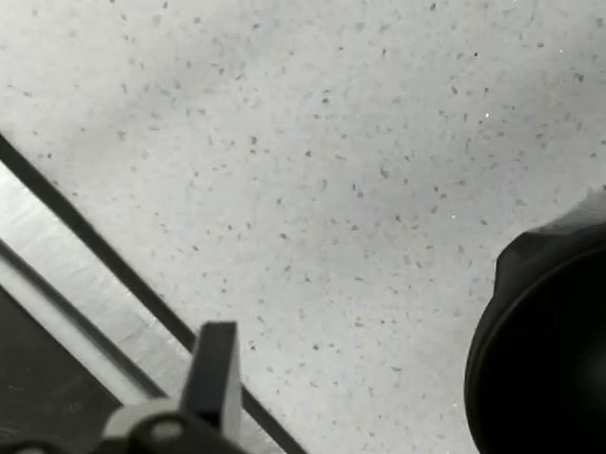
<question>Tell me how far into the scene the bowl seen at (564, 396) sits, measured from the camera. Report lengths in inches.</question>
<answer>approx. 11.4 in</answer>
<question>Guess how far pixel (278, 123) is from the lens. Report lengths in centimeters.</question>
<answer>approx. 30.1 cm</answer>
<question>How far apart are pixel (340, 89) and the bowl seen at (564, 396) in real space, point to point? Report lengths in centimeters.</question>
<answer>approx. 14.1 cm</answer>
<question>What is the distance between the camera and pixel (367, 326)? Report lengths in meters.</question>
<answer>approx. 0.335 m</answer>
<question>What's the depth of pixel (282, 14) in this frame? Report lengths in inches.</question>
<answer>approx. 11.3 in</answer>
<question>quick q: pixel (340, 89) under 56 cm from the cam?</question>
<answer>yes</answer>
